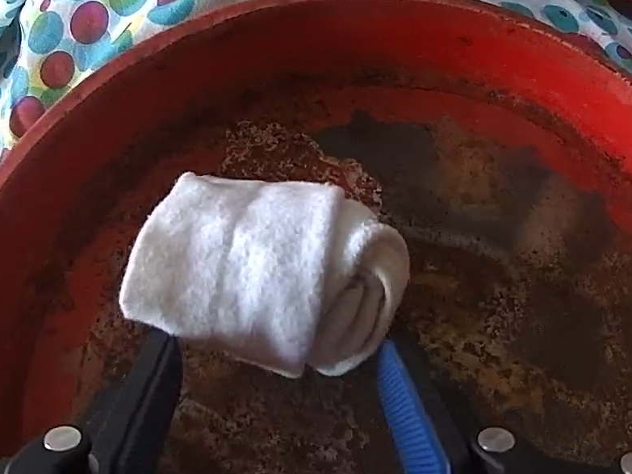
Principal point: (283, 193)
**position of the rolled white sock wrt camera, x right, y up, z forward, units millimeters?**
(-4, -14, 117)

